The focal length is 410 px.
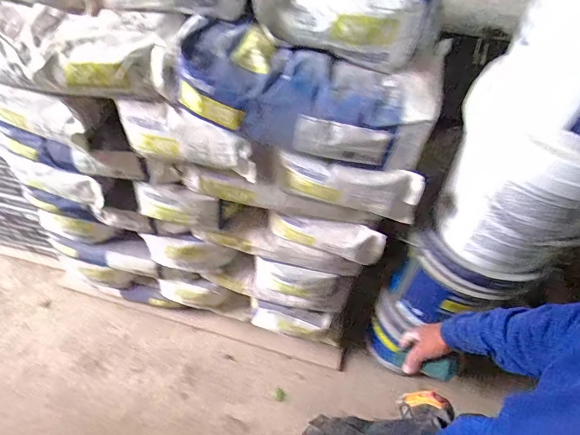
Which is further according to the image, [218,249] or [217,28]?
[218,249]

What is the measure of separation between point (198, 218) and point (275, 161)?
31.9cm

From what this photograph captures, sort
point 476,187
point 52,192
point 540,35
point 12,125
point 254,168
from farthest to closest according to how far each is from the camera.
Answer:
point 52,192, point 12,125, point 254,168, point 476,187, point 540,35

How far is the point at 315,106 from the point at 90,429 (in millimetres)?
1262

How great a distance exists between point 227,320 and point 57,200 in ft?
2.307

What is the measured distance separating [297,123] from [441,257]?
0.436 metres

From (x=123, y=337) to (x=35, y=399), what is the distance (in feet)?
1.049

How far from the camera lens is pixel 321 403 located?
1.408 m

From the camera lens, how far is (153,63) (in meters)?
0.744

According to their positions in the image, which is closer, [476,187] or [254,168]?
[476,187]

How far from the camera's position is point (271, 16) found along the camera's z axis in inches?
28.92

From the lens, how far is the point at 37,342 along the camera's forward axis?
1.464 metres

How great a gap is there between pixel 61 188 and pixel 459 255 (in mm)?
974

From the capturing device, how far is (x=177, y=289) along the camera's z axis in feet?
4.401

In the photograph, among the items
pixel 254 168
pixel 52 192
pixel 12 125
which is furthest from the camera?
pixel 52 192

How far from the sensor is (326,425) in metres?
0.744

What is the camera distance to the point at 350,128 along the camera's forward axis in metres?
0.707

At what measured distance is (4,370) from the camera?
1.404 m

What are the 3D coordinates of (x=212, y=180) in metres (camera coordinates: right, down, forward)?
(-0.174, -0.084, 0.917)

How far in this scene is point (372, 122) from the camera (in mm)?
707

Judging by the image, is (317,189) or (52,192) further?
(52,192)

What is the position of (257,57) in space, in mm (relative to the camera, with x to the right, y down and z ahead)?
(-58, -286, 730)

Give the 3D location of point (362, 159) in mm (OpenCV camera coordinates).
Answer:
(134, -108, 757)
